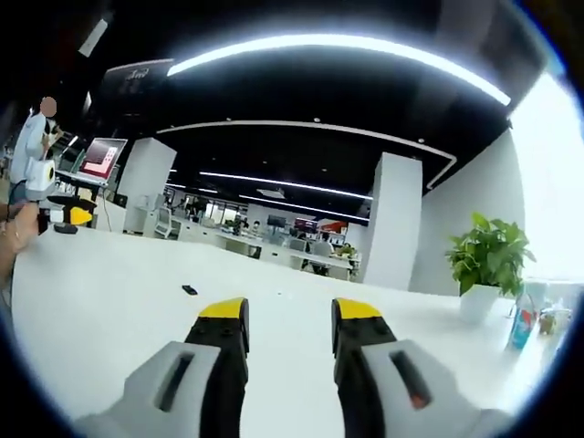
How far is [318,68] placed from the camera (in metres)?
1.517

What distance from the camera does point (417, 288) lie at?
251.0 centimetres

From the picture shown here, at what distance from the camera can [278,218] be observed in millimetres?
4339

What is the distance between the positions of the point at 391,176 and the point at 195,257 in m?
2.584

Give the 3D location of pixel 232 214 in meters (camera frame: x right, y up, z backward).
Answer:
(-1.420, 0.080, -4.438)

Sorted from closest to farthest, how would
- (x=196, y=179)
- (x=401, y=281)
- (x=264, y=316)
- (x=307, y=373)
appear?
(x=307, y=373) → (x=264, y=316) → (x=401, y=281) → (x=196, y=179)

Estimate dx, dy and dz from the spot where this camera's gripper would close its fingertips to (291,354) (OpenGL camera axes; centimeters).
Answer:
(-1.2, -13.2, -8.9)

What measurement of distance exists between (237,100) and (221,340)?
2.879 meters

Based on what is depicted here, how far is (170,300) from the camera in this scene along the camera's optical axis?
0.866ft

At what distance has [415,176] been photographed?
7.534ft

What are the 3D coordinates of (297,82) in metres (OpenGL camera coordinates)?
(0.059, 1.535, -1.783)

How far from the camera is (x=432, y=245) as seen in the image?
2421mm

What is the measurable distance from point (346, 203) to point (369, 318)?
173.17 inches

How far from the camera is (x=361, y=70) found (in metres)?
1.370

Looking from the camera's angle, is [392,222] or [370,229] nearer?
[392,222]

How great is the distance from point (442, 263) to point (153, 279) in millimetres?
3005

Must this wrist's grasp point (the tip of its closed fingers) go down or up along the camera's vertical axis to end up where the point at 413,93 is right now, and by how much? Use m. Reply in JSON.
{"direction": "up", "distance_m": 1.332}

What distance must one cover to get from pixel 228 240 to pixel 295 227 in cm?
180.8

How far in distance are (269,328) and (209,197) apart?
4718 millimetres

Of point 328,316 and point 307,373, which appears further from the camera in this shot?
point 328,316

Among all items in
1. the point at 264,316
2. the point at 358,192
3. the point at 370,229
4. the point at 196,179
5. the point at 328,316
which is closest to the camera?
the point at 264,316

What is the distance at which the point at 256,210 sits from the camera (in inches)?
178.94

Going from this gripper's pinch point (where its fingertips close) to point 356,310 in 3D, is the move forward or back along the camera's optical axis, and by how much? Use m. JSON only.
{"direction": "back", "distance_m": 0.036}

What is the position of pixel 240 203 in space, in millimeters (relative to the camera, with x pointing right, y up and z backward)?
(-1225, 363, -4473)

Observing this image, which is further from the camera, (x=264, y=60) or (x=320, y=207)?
(x=320, y=207)

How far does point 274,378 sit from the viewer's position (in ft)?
0.513

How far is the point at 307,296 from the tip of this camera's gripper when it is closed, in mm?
460
